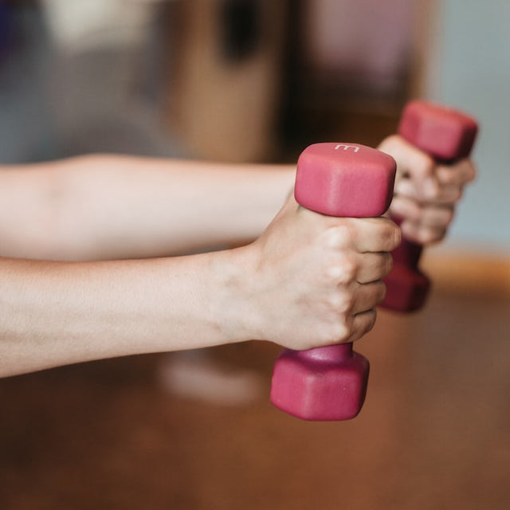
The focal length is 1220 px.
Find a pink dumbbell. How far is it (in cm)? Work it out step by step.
Pixel: (352, 198)
Endpoints: (316, 418), (350, 143)
Span in pixels = sqrt((350 - 316)**2 + (418 - 143)**2) = 277 px
Real span ~ 16.5 cm
Distance from the camera = focal length * real span / span in pixels = 1220 * 16.5 / 277 = 72.7 cm
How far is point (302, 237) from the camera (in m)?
0.70
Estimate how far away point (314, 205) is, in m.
0.70
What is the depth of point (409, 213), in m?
0.94
